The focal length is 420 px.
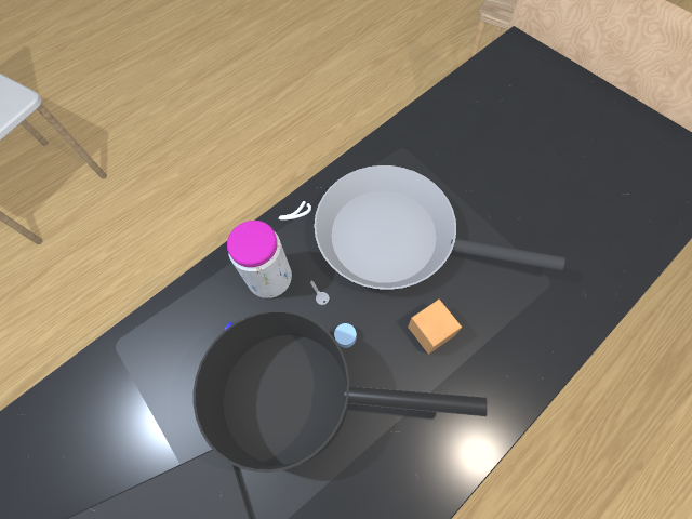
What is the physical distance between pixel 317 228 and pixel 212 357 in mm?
269

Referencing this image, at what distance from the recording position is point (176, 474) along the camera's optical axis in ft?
1.939

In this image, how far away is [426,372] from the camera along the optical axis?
651mm

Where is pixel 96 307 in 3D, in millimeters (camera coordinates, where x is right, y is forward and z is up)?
(-966, 1631, -187)

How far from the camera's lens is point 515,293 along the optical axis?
70.1 cm

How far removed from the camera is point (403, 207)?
0.772 meters

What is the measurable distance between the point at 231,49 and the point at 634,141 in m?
2.014

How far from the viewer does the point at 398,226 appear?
0.756 metres

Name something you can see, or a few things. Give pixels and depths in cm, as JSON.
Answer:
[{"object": "pot", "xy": [288, 393], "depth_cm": 64.0}, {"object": "pan", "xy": [397, 229], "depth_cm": 75.3}, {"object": "jar", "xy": [260, 258], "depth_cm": 58.6}, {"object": "cylinder", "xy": [345, 335], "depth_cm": 65.7}]

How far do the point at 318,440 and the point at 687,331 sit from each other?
1.573 m

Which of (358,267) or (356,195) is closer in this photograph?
(358,267)

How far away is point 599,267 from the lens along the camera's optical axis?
2.349ft

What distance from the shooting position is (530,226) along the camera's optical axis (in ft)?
2.470

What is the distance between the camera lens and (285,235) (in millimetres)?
759

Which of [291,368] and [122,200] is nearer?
[291,368]

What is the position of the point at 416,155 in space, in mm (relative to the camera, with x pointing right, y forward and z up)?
(139, 826, 205)

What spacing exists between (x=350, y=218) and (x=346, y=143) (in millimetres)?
1255

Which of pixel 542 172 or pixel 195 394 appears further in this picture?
pixel 542 172
